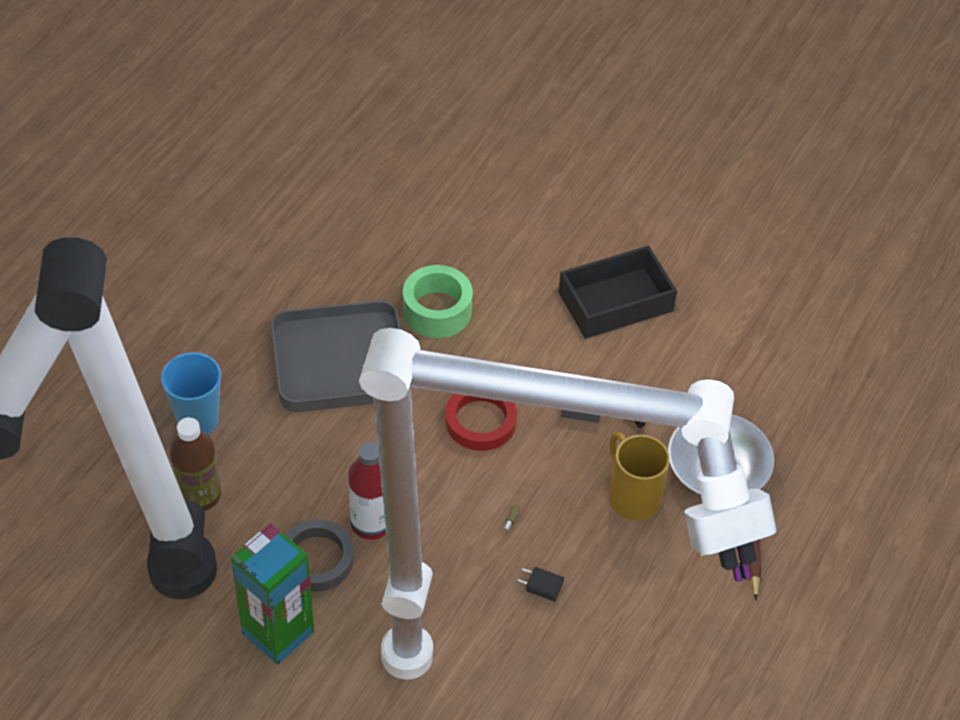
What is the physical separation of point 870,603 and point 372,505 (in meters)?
0.712

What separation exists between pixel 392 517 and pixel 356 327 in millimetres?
700

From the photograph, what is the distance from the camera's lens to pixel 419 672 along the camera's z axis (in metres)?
2.352

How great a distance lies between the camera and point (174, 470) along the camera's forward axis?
2451 mm

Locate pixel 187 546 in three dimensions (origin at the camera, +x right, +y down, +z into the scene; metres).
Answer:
(-0.390, 0.249, 2.338)

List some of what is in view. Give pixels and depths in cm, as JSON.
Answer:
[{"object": "mug", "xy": [643, 465], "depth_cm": 254.4}, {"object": "box", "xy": [273, 593], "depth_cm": 222.6}]

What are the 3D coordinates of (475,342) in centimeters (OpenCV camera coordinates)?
(-0.7, -2.7, 271.8)

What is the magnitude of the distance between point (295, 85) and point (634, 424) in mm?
901

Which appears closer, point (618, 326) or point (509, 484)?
point (509, 484)

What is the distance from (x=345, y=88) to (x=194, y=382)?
710 mm

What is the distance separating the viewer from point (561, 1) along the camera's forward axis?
3.208m

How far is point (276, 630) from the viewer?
7.542 ft

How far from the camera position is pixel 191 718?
2.317m

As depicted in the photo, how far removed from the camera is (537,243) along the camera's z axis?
2.847 m

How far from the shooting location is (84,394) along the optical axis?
263.2 cm

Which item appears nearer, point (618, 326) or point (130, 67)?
point (618, 326)

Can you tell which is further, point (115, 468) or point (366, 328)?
point (366, 328)

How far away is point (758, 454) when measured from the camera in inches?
101.74
